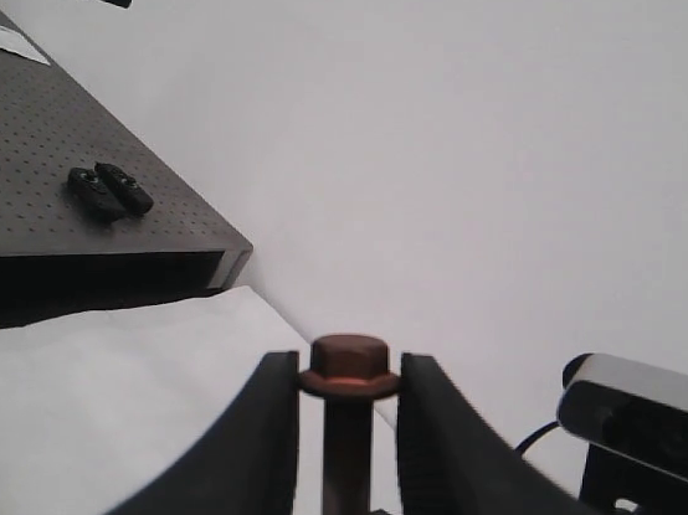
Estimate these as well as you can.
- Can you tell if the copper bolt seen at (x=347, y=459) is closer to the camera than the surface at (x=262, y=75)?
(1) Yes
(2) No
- 1
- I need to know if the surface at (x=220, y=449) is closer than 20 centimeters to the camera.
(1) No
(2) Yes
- 2
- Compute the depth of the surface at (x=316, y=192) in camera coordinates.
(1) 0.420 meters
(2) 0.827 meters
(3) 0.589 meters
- 2
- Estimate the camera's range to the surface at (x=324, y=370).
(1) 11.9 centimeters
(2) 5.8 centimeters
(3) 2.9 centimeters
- 1
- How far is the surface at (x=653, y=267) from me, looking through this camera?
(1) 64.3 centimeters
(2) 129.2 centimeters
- 1
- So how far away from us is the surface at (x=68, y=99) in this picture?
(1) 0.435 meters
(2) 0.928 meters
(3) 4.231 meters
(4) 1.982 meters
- 2
